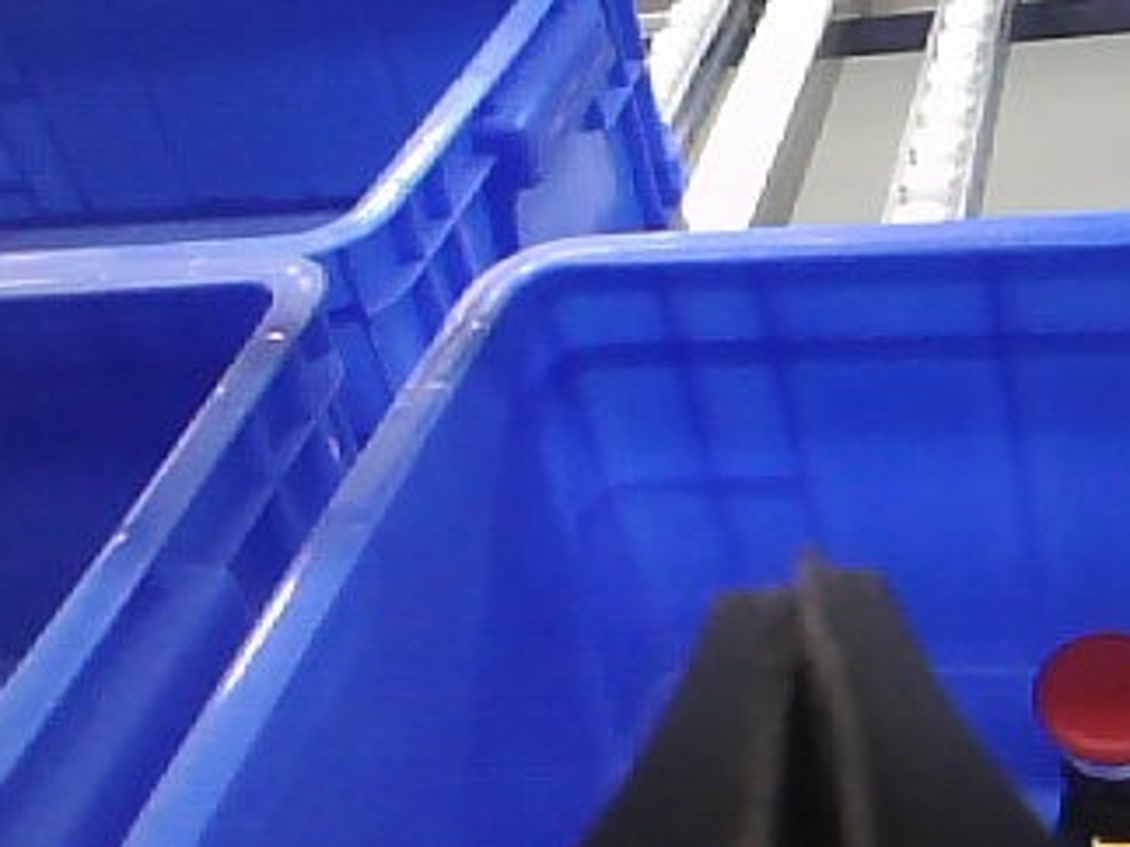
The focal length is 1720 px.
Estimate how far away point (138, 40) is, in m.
0.87
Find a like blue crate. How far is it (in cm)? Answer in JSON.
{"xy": [393, 89], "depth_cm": 85.3}
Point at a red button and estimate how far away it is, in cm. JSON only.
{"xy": [1114, 698], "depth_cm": 42.6}
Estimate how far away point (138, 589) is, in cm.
40.0
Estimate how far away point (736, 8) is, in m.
1.09
